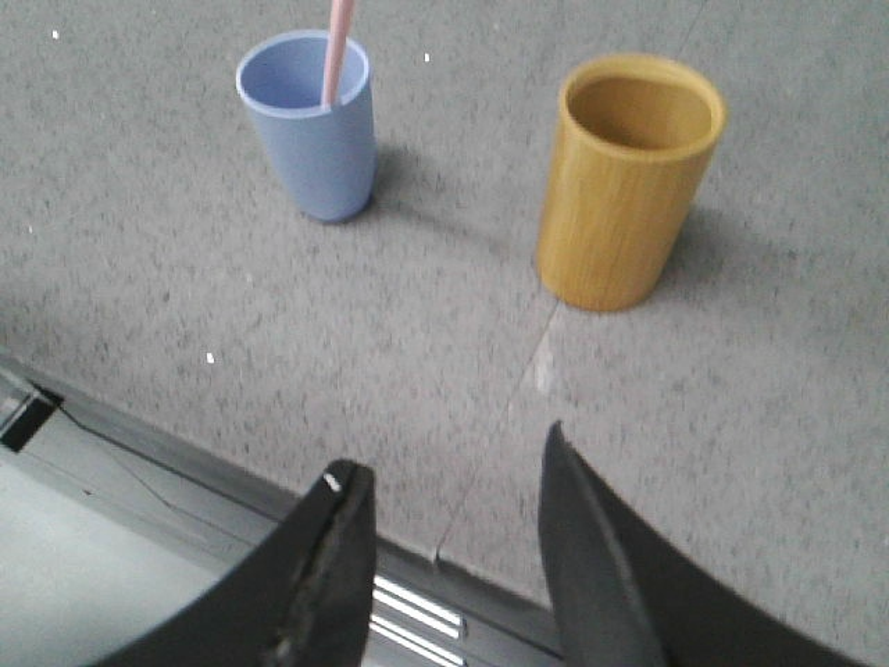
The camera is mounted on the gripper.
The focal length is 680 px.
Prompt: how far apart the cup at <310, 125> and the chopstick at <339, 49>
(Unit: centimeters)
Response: 5.6

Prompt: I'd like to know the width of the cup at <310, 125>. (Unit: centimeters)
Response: 6.8

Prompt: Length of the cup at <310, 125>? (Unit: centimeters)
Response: 11.7

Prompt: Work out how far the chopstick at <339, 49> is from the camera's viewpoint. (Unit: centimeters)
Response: 34.3

